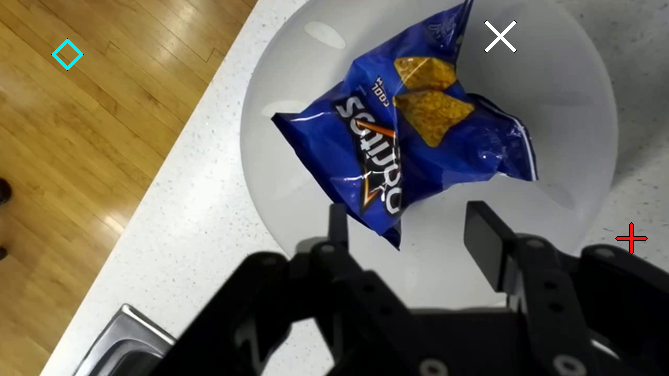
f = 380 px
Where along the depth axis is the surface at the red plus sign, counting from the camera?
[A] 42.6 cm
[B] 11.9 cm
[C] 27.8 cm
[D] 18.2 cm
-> [C]
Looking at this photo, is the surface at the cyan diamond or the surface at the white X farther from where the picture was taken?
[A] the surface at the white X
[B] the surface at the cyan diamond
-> [B]
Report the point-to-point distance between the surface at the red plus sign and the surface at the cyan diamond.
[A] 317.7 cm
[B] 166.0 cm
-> [B]
